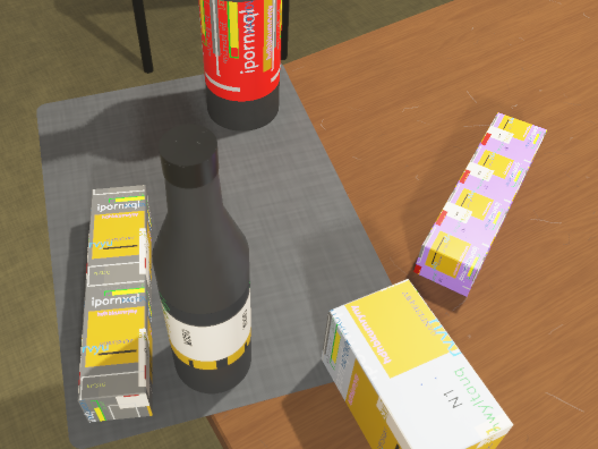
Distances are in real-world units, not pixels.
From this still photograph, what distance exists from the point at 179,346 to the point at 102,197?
0.573 feet

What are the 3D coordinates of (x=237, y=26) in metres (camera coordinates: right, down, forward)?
(-0.054, -0.174, 0.570)

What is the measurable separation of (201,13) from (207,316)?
0.309 m

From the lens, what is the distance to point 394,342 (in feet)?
1.458

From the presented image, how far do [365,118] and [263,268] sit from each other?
21.7cm

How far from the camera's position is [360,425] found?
0.478m

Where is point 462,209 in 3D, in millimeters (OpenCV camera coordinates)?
(136, -13, 564)

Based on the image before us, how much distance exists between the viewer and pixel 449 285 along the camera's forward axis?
55.7 cm

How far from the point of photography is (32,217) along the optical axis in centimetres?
145.8

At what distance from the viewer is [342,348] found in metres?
0.457

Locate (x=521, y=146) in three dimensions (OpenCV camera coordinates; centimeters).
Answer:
(20.1, -7.1, 61.4)

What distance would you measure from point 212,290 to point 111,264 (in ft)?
0.525

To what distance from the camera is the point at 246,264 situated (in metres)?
0.397

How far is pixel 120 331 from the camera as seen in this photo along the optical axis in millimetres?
474

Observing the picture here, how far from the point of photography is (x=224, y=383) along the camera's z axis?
1.583 ft

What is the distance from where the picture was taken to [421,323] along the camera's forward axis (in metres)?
0.455

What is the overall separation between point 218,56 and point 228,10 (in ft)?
0.174
